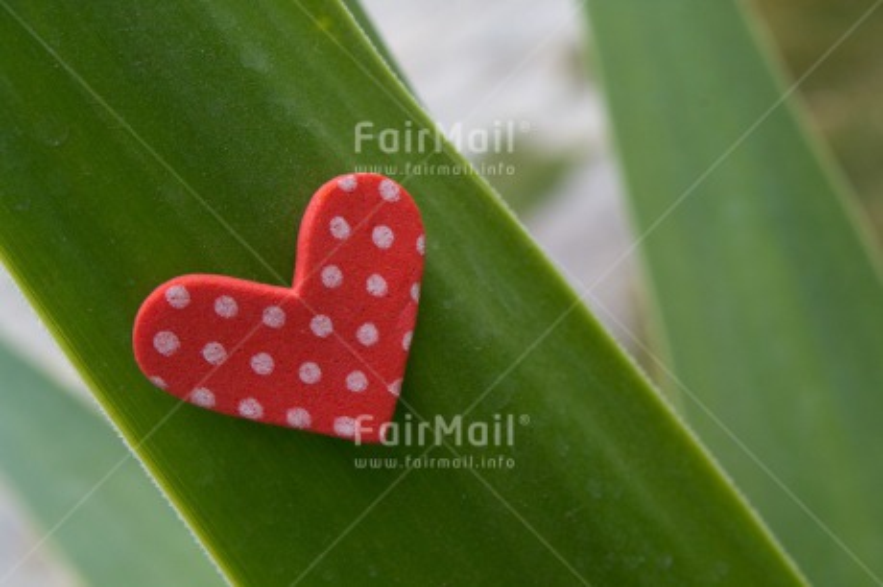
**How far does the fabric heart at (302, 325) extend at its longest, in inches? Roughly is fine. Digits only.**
1

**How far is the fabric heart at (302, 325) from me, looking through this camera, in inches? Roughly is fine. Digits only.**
7

